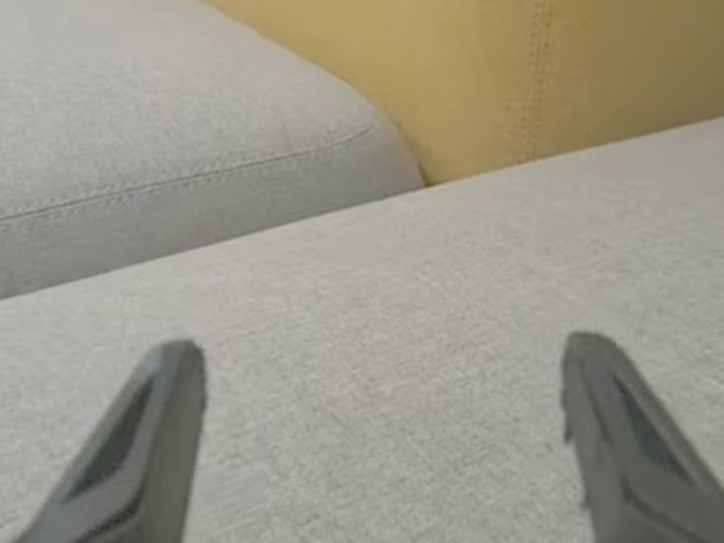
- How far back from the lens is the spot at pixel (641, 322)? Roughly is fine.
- 0.29 meters.
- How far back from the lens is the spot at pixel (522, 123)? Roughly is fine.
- 0.60 meters.
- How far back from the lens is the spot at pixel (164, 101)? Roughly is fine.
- 0.57 meters.
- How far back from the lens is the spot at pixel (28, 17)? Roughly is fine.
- 0.70 meters.
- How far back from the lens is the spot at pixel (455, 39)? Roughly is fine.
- 0.61 meters.
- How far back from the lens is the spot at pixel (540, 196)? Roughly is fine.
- 0.40 meters.
